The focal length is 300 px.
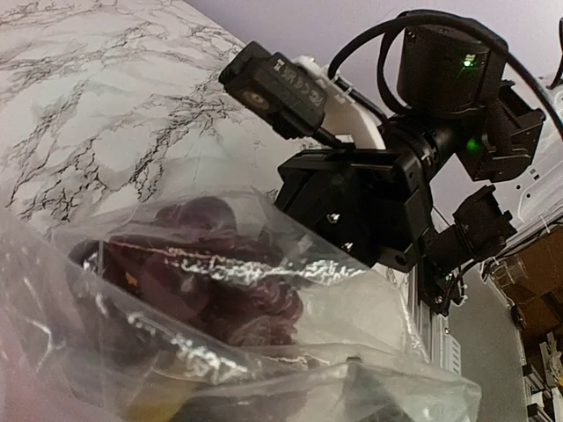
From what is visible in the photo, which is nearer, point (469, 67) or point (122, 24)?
point (469, 67)

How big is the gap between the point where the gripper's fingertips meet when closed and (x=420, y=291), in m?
0.325

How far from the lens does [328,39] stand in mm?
489

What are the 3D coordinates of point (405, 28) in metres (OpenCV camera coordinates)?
(0.073, -0.116, 0.148)

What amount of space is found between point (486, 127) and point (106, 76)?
35.0cm

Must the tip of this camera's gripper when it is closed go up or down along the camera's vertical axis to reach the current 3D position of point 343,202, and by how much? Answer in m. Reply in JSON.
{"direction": "up", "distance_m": 0.061}

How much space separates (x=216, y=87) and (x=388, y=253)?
0.992ft

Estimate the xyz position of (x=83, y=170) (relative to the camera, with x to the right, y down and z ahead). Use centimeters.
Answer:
(-14.9, -3.3, 18.0)

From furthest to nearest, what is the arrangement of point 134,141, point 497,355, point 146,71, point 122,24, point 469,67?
point 497,355
point 122,24
point 146,71
point 134,141
point 469,67

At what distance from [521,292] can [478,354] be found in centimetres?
228.7

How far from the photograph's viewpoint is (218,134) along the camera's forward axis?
0.979 feet

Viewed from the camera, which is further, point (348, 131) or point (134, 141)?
point (134, 141)

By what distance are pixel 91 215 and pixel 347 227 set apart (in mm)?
163

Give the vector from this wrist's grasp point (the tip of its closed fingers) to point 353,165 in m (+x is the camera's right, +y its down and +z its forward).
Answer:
(0.035, -0.081, 0.064)

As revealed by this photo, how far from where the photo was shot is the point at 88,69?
9.11 inches

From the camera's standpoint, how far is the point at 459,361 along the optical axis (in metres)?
0.336

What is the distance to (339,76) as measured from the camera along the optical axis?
13.7 centimetres

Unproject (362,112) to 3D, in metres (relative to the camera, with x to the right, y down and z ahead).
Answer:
(0.041, -0.056, 0.149)

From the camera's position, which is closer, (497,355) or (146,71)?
(146,71)

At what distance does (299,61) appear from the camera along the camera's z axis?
131 mm

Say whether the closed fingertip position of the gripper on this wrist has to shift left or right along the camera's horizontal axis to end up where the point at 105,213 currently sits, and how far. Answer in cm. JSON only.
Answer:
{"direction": "left", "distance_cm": 12.5}

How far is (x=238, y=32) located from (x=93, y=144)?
0.463 meters

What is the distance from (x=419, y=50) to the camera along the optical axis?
0.148 meters

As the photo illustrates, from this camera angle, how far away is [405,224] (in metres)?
0.149

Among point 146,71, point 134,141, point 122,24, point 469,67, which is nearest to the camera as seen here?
point 469,67

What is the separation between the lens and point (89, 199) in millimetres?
174

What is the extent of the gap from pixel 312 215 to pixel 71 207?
157mm
